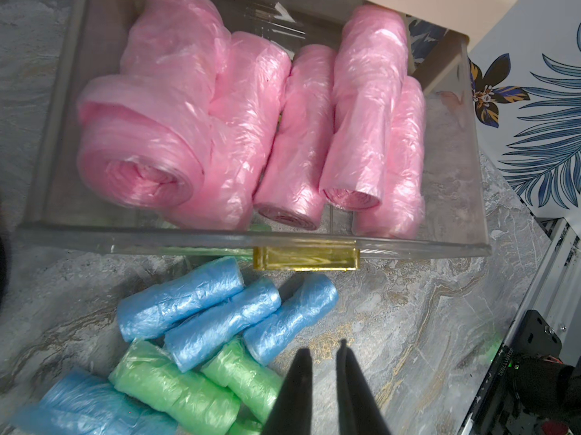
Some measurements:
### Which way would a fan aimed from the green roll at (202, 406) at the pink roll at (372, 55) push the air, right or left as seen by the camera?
Right

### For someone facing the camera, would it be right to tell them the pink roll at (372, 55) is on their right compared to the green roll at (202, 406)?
No

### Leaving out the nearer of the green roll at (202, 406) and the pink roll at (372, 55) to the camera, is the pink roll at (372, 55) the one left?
No

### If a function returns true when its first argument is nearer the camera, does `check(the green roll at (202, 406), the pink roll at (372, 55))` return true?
No

